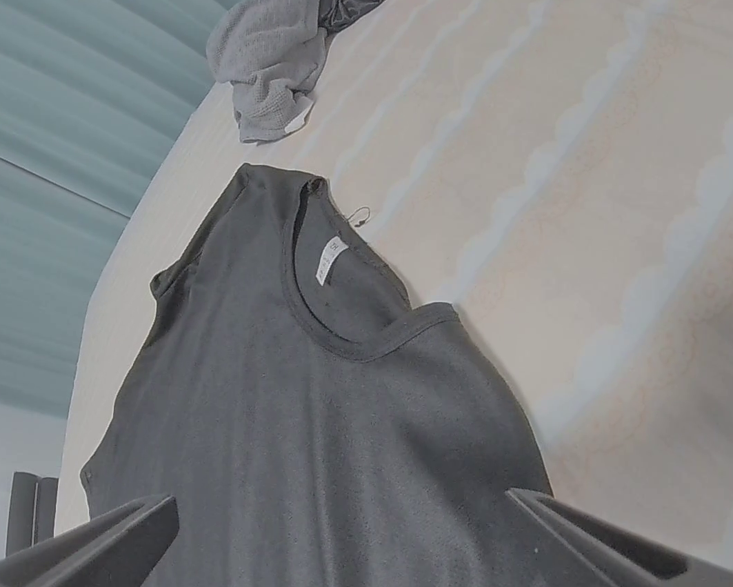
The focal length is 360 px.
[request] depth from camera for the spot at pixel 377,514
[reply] I'd estimate 0.143 meters.
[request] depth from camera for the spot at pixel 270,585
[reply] I'd estimate 0.159 meters.
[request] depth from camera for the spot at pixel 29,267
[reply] I'd estimate 1.305 meters.
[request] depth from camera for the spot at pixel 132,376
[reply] I'd estimate 0.406 meters.
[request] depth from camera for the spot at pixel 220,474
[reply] I'd estimate 0.228 meters.
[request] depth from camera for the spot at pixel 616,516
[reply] I'd estimate 0.094 meters.
